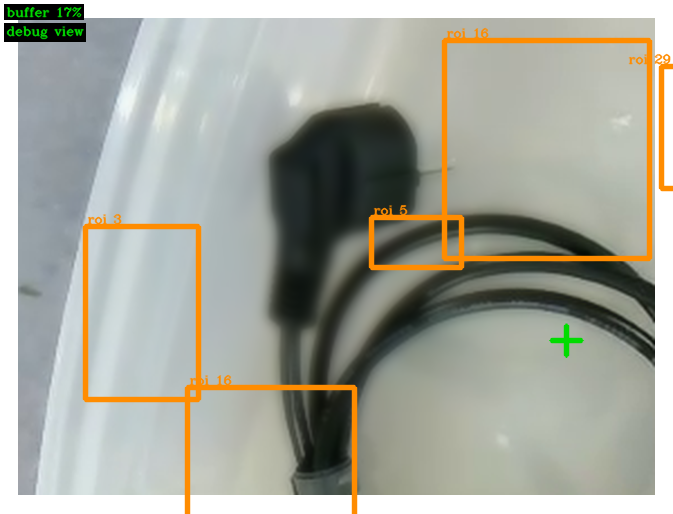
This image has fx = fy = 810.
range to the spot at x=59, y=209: 52.3 inches.
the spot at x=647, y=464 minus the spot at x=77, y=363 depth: 2.5 inches.
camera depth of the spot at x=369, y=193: 8.9 inches.
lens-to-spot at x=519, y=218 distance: 9.6 inches.
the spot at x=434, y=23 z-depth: 10.2 inches.
